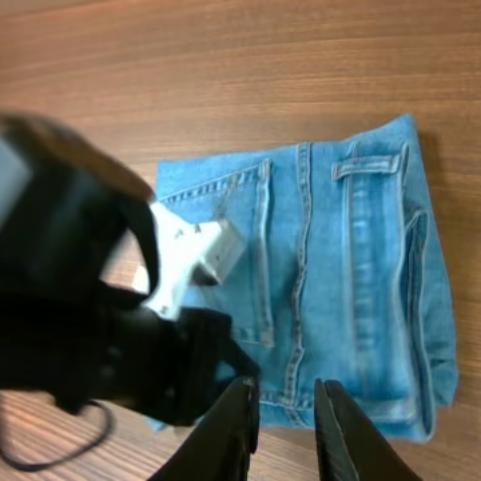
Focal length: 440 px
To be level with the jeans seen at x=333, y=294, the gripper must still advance 21.4 cm.
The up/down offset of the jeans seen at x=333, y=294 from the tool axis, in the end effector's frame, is 10.6 cm down.
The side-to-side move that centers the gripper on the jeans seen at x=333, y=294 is 3.5 cm to the right.
